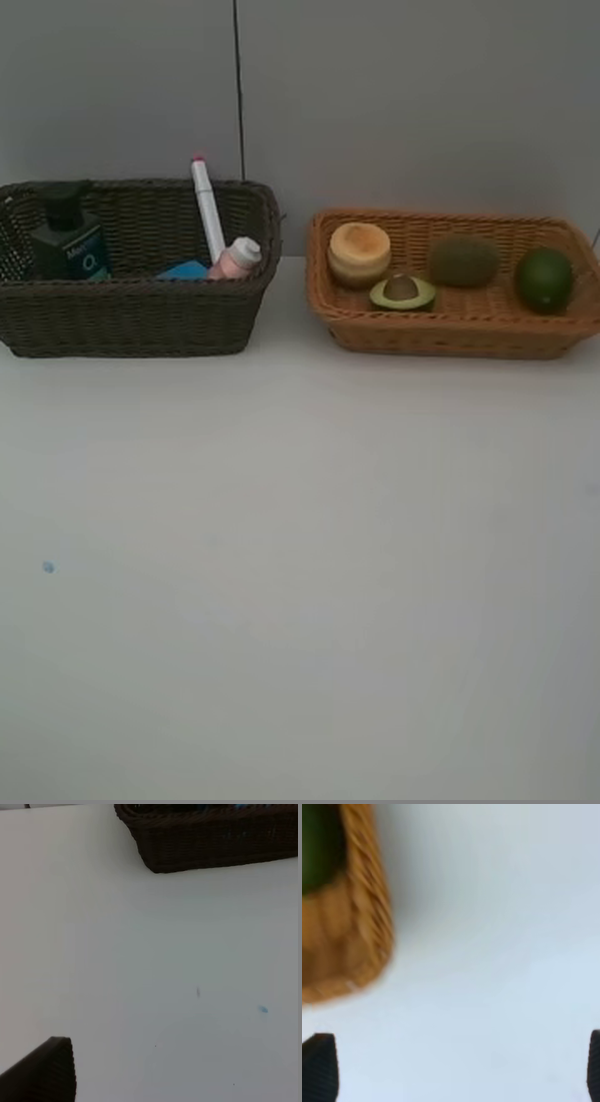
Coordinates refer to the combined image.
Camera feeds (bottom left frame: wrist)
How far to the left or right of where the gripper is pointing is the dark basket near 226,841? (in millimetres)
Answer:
54 millimetres right.
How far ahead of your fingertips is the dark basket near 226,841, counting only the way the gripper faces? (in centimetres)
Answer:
43.0 centimetres.
